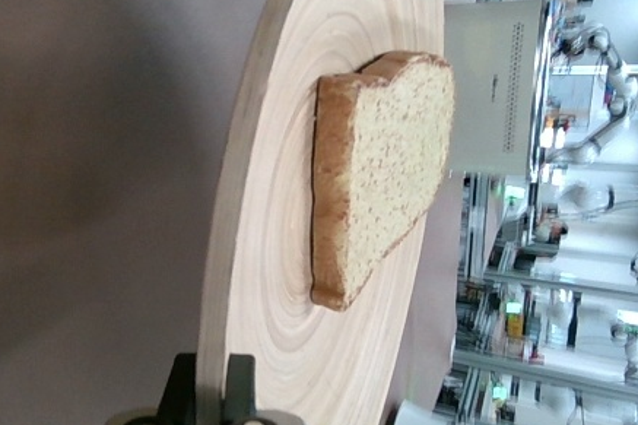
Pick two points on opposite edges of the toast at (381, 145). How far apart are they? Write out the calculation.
Real size ≈ 11.1 cm
Edges: (373, 272), (387, 53)
Size in pixels = √((387 − 373)² + (272 − 53)²) = 219 px
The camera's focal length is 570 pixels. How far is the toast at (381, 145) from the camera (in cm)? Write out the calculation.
Depth = focal length × real size / size in pixels = 570 × 11.1 / 219 = 28.9 cm
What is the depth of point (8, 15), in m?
0.227
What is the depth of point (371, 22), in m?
0.265
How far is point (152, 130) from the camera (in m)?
0.315
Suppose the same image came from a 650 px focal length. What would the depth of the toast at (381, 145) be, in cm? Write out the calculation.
Depth = focal length × real size / size in pixels = 650 × 11.1 / 219 = 32.9 cm
